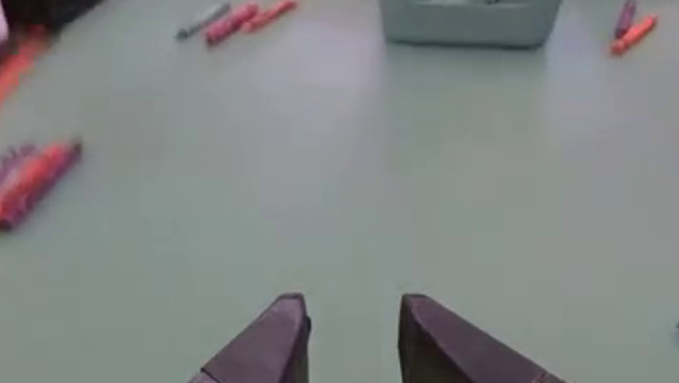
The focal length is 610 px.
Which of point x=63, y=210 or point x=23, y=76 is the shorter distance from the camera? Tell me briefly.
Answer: Between point x=63, y=210 and point x=23, y=76, the one that comes first in depth is point x=63, y=210.
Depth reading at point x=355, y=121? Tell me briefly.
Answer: The camera sees point x=355, y=121 at a depth of 41.4 cm.
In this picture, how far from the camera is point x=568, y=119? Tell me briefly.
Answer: Measured from the camera, point x=568, y=119 is 41.4 cm away.
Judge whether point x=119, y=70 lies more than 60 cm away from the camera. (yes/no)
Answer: no
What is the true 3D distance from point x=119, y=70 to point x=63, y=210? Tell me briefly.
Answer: Taking depth into account, point x=119, y=70 and point x=63, y=210 are 18.4 cm apart.
